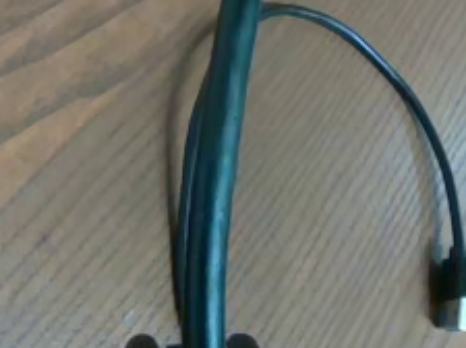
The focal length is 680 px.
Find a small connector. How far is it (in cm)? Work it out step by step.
Position in the image: (452, 282)
Endpoints: (453, 247), (453, 330)
Span in the image = 330 - 247 = 83 px
Actual span ~ 3.4 cm
Distance = focal length * actual span / span in the image = 680 * 3.4 / 83 = 27.9 cm
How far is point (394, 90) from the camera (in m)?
0.311
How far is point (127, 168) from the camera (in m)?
0.227
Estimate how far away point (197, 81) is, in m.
0.254
